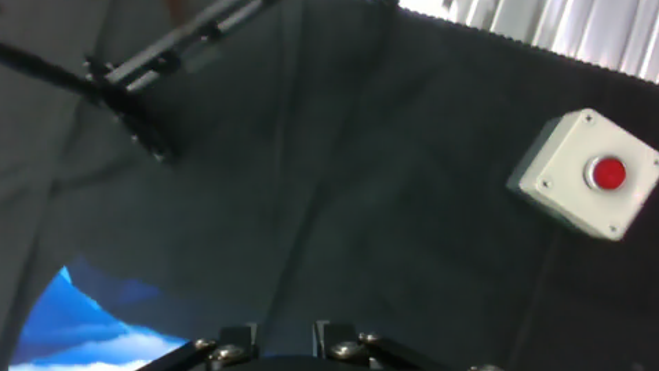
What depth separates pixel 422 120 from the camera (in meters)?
0.57

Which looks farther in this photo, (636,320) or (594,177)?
(636,320)

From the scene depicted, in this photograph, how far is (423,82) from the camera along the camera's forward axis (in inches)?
22.48

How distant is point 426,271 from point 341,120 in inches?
6.15

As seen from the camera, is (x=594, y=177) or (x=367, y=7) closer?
(x=594, y=177)

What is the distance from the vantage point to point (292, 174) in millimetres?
570

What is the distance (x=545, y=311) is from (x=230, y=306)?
0.920ft

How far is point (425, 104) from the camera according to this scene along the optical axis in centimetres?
57.1

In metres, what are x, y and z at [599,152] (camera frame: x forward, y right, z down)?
(0.487, 0.205, -0.026)

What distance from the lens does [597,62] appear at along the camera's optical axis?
1.885 ft

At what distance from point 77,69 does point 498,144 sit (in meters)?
0.39

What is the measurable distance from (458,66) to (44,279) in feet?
1.40

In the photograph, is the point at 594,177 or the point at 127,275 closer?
the point at 594,177

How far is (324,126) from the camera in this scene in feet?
1.87

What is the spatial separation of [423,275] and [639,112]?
0.24 metres

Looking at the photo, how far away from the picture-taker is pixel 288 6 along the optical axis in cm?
57.0

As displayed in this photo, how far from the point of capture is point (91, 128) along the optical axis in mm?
568

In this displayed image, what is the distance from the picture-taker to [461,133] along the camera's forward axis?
1.873 ft

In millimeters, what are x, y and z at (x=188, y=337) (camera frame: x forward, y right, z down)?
(568, -129, 138)

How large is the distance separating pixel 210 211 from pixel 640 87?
15.85 inches

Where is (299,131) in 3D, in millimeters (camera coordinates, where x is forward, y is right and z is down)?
(570, -27, -49)
